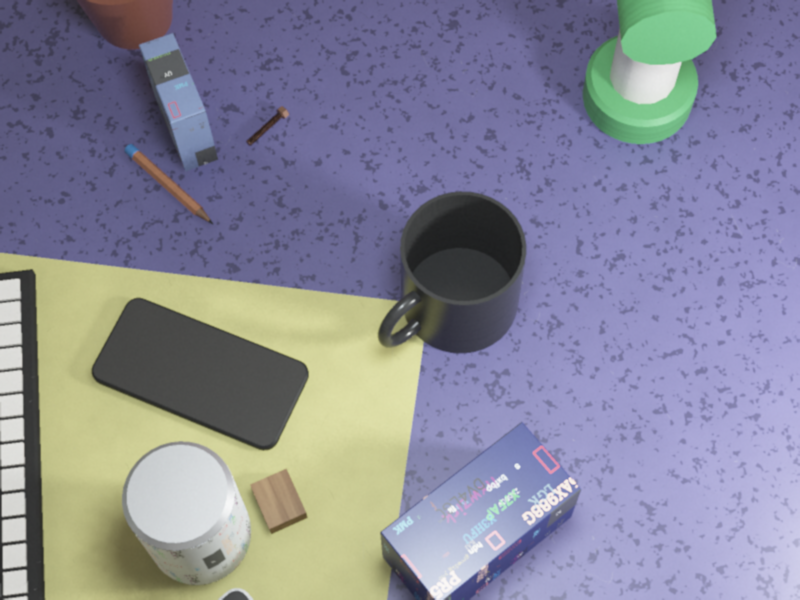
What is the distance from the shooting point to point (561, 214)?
1137mm

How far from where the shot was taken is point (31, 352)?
1079 mm

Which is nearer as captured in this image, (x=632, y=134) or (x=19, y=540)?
(x=19, y=540)

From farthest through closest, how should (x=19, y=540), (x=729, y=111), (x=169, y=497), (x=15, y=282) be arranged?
(x=729, y=111)
(x=15, y=282)
(x=19, y=540)
(x=169, y=497)

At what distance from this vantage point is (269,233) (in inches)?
44.62

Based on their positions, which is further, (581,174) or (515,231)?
(581,174)

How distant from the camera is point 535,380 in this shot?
1.081 meters

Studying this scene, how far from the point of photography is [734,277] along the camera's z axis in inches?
43.81

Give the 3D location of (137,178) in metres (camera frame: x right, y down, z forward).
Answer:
(-0.212, -0.098, 1.155)

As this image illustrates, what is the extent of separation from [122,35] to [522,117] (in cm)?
33.6

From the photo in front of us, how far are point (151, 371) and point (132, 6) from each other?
0.292 m

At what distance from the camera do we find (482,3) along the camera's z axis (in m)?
1.219

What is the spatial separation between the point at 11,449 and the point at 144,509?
16.7cm

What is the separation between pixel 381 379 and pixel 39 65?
0.404 m

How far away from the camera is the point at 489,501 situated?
96.8cm

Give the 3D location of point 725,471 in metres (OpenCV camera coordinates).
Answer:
(0.239, 0.126, 1.050)

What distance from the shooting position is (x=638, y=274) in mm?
1115
